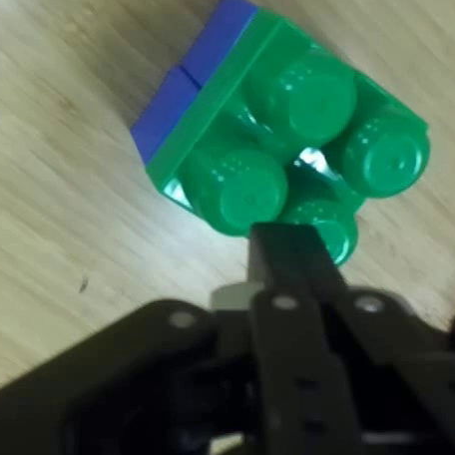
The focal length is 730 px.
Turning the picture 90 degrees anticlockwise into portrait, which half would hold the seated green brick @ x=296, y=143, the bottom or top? top
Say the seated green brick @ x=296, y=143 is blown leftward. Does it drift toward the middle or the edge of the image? the middle
